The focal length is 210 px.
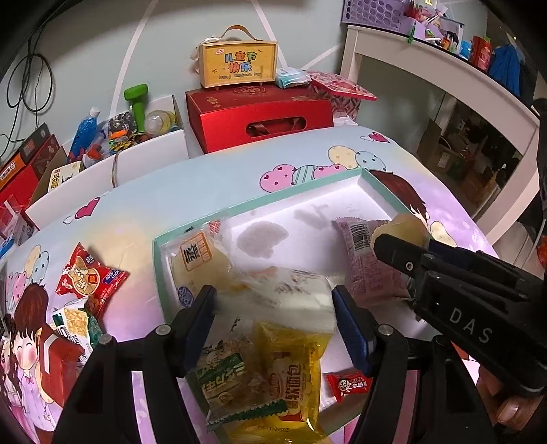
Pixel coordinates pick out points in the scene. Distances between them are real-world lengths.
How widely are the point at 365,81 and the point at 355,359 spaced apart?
42.28 inches

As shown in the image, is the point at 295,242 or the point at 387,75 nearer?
the point at 295,242

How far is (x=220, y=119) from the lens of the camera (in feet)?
1.19

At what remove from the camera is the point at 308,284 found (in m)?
0.11

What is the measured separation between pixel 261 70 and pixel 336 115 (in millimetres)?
267

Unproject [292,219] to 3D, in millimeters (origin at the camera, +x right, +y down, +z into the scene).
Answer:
(24, -18, 248)

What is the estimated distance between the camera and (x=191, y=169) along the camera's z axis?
307mm

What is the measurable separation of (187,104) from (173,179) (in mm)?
341

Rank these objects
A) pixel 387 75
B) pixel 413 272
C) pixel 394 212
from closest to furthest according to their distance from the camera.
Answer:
1. pixel 413 272
2. pixel 394 212
3. pixel 387 75

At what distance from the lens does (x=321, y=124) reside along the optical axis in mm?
466

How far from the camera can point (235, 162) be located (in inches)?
12.53

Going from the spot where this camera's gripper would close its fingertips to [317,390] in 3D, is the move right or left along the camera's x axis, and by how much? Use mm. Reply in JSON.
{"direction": "right", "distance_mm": 30}

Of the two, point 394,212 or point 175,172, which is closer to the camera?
point 394,212

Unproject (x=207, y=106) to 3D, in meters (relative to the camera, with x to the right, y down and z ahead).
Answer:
(-0.137, -0.273, 0.371)

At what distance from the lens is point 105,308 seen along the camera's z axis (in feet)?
0.55

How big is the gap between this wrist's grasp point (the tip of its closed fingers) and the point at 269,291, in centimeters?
3.2

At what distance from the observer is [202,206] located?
259 mm

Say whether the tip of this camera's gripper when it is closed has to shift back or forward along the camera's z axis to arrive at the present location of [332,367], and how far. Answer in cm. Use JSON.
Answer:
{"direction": "forward", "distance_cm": 2.2}

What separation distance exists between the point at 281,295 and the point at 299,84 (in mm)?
603

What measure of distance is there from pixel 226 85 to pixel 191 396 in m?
0.66

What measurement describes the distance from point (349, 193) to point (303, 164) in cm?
8.7

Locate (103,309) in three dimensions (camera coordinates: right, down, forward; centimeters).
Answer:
(-18.6, 8.2, 16.5)

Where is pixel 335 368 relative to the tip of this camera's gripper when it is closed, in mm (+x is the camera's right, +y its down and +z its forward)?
(55, 82, 21)

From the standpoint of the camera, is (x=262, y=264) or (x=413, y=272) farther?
(x=262, y=264)

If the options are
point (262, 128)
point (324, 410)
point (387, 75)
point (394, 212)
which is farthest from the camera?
point (387, 75)

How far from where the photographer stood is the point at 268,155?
33.0cm

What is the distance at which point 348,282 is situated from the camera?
201 mm
